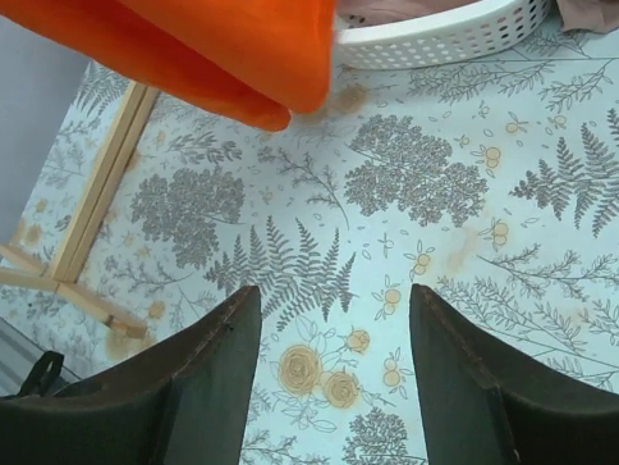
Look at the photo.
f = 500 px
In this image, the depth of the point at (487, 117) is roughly 38.3 centimeters.
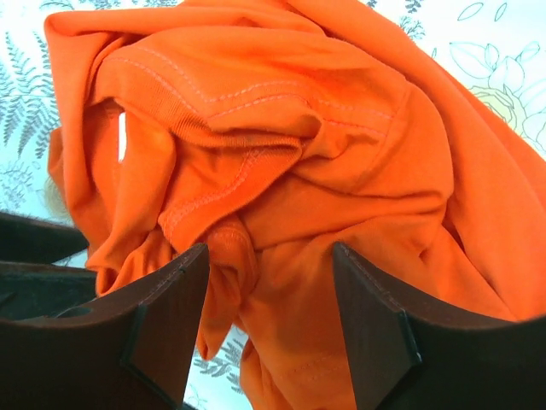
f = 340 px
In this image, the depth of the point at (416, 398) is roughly 6.8 centimeters.
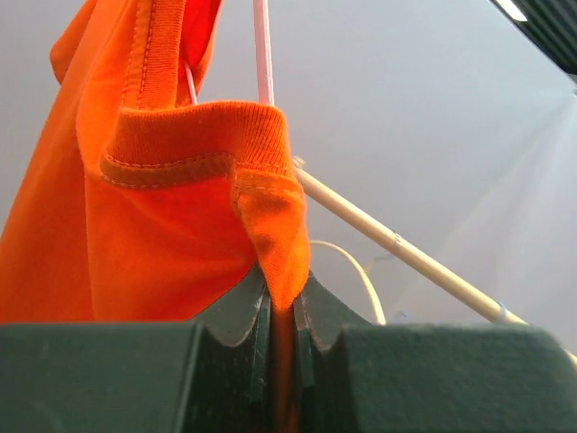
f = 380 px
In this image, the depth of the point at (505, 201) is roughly 101.2 centimeters.
